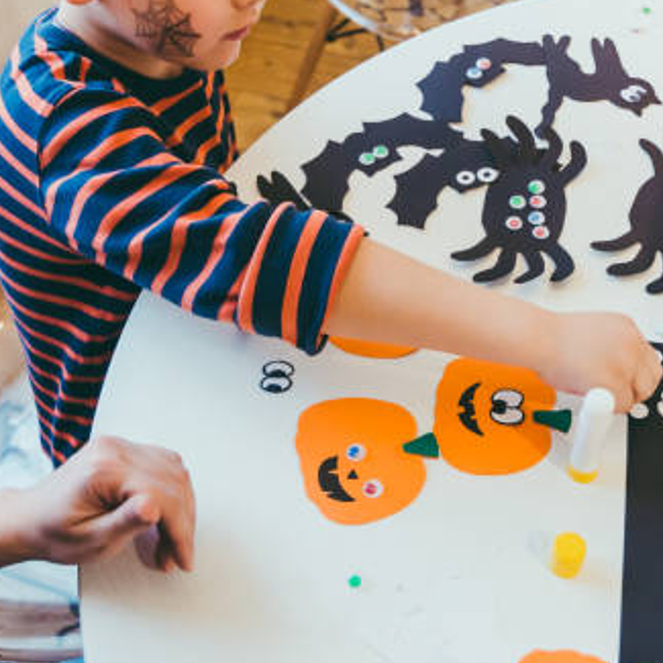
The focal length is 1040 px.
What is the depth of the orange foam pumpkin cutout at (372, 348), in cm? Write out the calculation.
Edge pixels: (329, 340), (412, 353)
True size ≈ 6.3 cm
Size in pixels = √((412 - 329)² + (353 - 340)²) = 84 px
Distance = focal length × true size / size in pixels = 1040 × 6.3 / 84 = 78.0 cm
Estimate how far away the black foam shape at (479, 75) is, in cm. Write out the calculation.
Edge pixels: (430, 116), (537, 42)
True size ≈ 12.5 cm
Size in pixels = √((537 - 430)² + (116 - 42)²) = 130 px
Distance = focal length × true size / size in pixels = 1040 × 12.5 / 130 = 100.0 cm
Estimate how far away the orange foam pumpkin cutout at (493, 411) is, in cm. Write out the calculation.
Edge pixels: (434, 418), (570, 418)
True size ≈ 9.6 cm
Size in pixels = 570 - 434 = 136 px
Distance = focal length × true size / size in pixels = 1040 × 9.6 / 136 = 73.4 cm
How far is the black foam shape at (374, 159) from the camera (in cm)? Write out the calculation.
Edge pixels: (310, 204), (444, 122)
True size ≈ 13.9 cm
Size in pixels = √((444 - 310)² + (204 - 122)²) = 157 px
Distance = focal length × true size / size in pixels = 1040 × 13.9 / 157 = 92.1 cm
